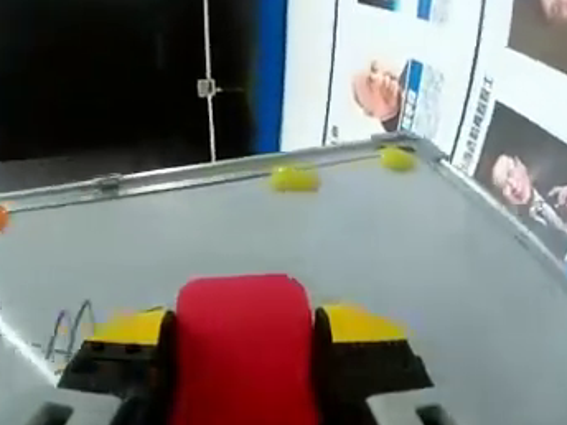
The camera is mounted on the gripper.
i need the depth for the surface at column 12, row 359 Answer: 10.6 centimetres.
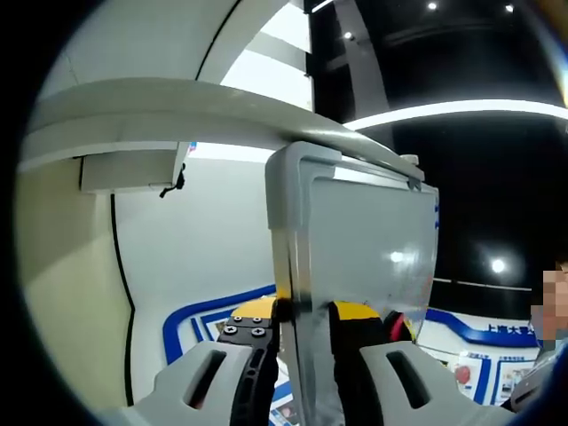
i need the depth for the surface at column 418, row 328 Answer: 45.9 centimetres.
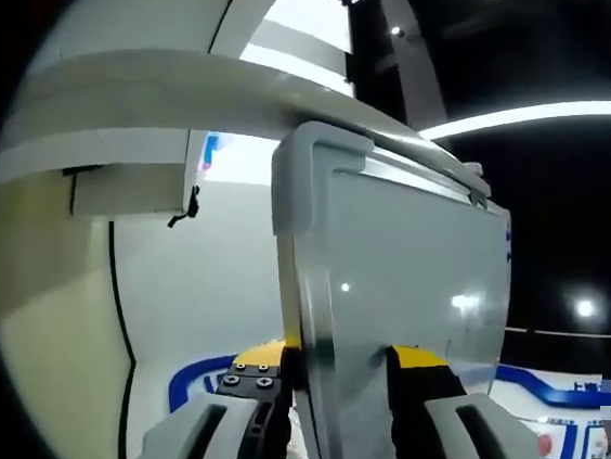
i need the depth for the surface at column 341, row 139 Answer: 10.8 centimetres.
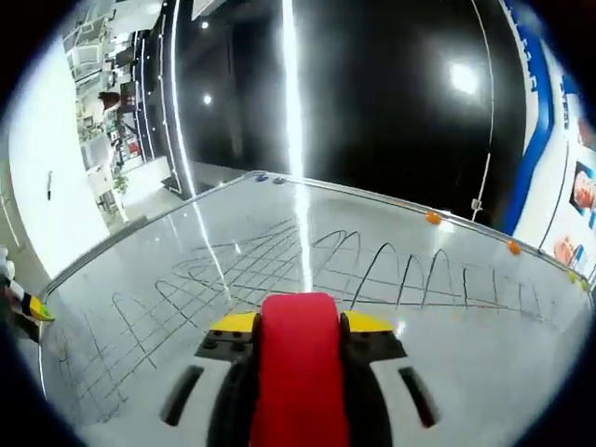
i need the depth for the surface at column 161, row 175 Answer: 441.3 centimetres.
